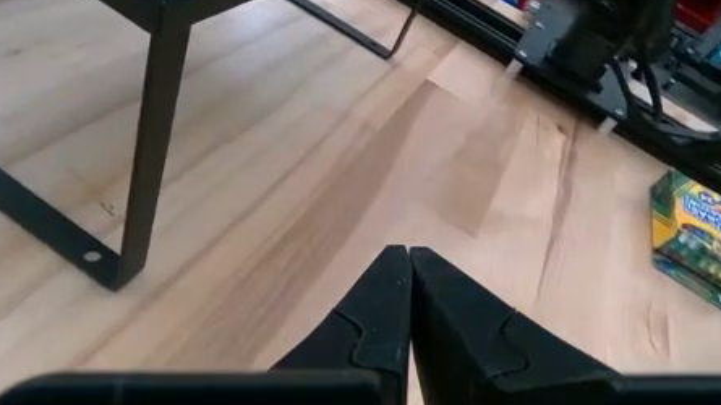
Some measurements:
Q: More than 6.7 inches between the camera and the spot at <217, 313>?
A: yes
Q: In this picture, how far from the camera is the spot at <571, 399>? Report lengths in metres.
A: Close to 0.041 metres.
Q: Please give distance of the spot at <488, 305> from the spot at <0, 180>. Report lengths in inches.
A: Estimated: 9.3 inches.
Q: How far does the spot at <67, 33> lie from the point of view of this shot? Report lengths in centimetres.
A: Depth: 31.4 centimetres.
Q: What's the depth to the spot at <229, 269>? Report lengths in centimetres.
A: Maybe 24.6 centimetres.
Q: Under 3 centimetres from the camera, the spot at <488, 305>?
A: no
